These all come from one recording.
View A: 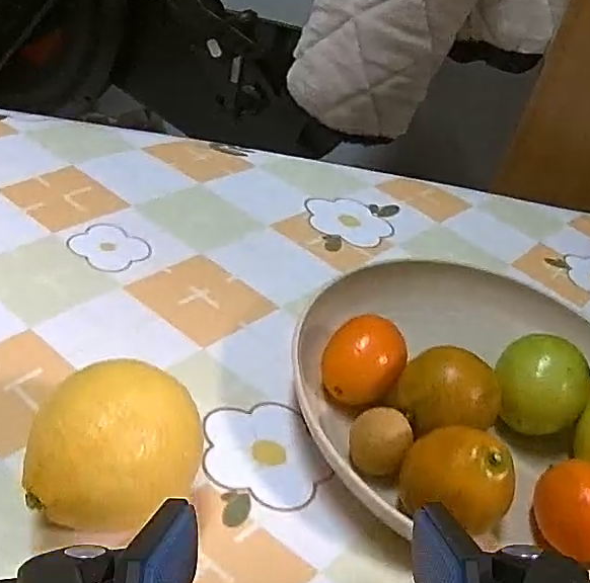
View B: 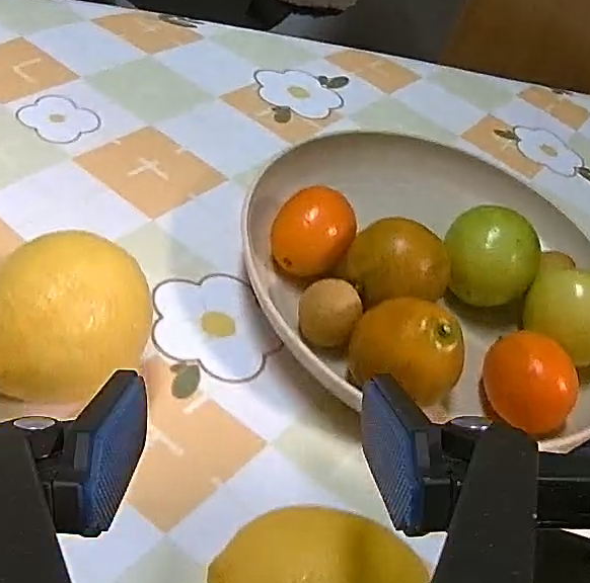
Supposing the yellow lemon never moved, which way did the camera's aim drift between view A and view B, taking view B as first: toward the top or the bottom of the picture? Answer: the top
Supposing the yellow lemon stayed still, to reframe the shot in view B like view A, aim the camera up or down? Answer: up
